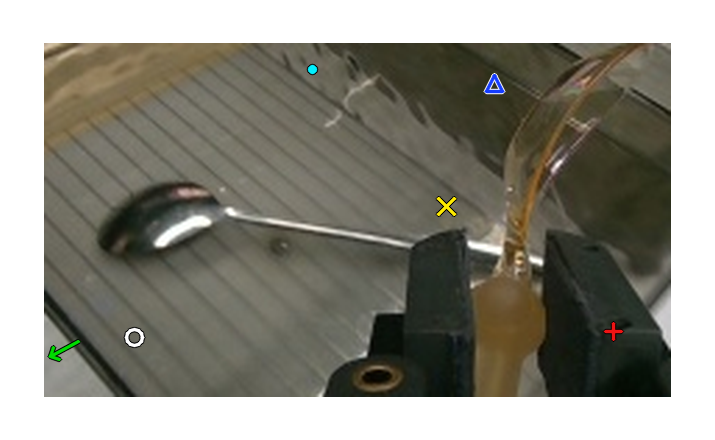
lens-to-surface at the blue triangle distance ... 8 inches
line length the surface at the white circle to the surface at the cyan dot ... 6 inches
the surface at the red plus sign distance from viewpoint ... 3 inches
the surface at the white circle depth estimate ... 9 inches
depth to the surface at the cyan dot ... 12 inches
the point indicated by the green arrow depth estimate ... 9 inches
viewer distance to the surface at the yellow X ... 10 inches
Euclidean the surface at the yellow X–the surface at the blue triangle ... 3 inches
